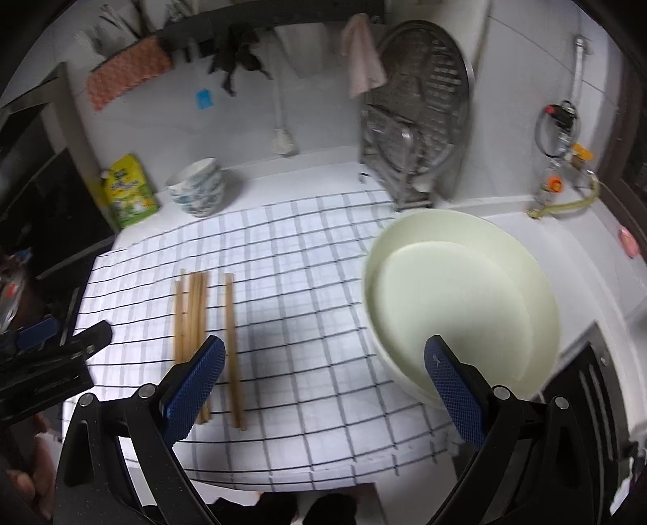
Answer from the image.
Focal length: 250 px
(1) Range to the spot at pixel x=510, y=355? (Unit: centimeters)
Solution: It's about 24.8 cm away.
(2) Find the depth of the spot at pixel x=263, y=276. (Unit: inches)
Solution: Depth: 14.7 in.
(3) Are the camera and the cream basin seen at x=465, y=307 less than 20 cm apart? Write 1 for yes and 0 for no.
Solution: 0
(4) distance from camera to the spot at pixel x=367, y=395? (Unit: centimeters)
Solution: It's roughly 25.9 cm from the lens.
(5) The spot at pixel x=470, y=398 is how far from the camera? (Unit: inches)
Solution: Its depth is about 2.6 in.
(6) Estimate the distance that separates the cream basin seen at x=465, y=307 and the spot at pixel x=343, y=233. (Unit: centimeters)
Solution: It's about 23.0 cm.
